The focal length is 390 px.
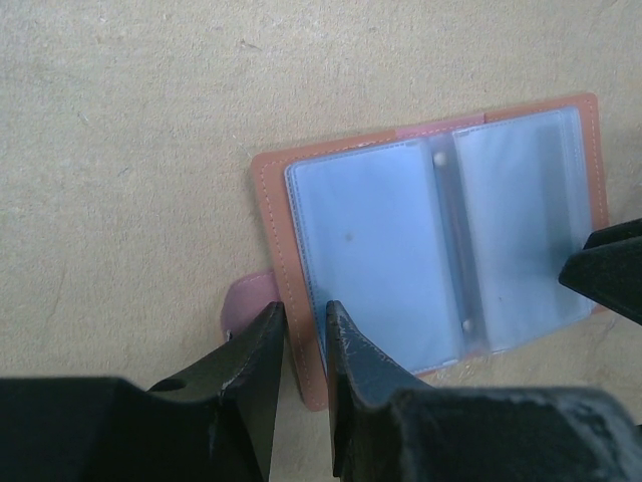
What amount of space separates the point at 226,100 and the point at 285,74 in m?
0.024

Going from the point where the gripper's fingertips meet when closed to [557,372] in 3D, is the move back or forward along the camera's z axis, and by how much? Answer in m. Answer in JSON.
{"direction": "forward", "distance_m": 0.044}

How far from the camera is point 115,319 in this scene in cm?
13.8

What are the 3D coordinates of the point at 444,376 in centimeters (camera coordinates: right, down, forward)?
(5.4, 5.9, 17.5)

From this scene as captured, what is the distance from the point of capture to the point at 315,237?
0.482 ft

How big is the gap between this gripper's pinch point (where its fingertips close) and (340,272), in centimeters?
2.0

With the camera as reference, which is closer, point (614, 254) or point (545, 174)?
point (614, 254)

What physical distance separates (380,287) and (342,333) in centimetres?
5.3

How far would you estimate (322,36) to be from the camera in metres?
0.149

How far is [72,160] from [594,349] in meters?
0.247

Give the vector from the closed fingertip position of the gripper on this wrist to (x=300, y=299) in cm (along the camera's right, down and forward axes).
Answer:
(-0.2, -0.4, 0.0)

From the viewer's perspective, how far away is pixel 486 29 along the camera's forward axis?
0.166 m

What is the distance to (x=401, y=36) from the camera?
15.7cm

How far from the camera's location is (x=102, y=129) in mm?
132

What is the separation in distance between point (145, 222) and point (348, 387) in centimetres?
10.2

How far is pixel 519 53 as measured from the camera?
0.171m

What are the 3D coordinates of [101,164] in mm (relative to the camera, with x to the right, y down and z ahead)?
(-77, -28, 133)

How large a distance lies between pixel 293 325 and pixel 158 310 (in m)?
0.050

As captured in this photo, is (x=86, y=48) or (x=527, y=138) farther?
(x=527, y=138)

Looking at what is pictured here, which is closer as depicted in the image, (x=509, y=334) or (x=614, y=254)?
(x=614, y=254)

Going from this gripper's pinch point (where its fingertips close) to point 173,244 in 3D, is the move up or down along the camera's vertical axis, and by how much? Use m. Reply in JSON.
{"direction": "up", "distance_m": 0.025}

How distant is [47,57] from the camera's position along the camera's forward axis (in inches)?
4.97

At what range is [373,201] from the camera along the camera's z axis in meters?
0.151

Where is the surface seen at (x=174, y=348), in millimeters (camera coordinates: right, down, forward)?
(-56, 39, 144)

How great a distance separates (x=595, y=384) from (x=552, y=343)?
38mm
